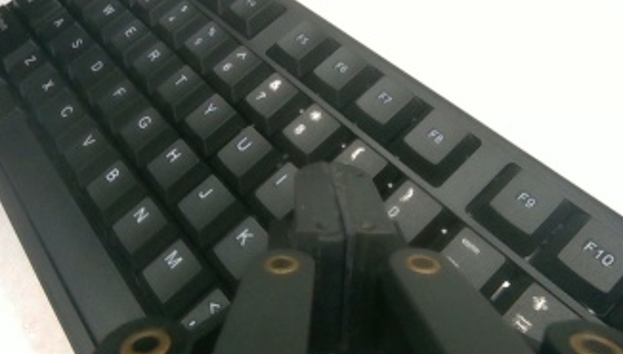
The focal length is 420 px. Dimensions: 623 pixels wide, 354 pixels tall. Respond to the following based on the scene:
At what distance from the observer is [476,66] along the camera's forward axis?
15.5 cm

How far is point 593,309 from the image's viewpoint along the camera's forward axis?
97 mm

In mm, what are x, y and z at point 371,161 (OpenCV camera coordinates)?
(17, -4, 118)

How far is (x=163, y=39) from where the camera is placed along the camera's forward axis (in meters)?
0.16

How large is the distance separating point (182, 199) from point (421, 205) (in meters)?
0.07

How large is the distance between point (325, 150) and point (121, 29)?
0.10 meters

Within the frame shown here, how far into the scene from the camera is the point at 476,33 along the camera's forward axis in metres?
0.16

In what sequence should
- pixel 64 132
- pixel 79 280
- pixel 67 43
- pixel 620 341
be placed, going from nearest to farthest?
pixel 620 341, pixel 79 280, pixel 64 132, pixel 67 43

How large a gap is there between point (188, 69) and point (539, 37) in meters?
0.13

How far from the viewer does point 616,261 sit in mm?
98

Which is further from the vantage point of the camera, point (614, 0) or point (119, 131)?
point (614, 0)

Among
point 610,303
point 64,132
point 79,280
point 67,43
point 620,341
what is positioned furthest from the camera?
point 67,43

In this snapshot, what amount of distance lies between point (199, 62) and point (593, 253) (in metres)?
0.13

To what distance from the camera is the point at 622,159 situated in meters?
0.13

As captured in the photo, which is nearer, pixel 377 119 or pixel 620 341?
pixel 620 341

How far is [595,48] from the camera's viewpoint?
0.493ft

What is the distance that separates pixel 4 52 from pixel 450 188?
184 millimetres

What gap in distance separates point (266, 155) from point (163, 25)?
0.245ft

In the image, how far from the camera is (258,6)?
151mm

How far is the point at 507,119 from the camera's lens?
0.471 ft

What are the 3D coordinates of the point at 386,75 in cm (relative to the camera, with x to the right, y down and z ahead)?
(2.4, -3.2, 13.2)

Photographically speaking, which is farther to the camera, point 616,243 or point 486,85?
point 486,85

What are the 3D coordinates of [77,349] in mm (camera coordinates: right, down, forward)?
(-66, 48, 113)
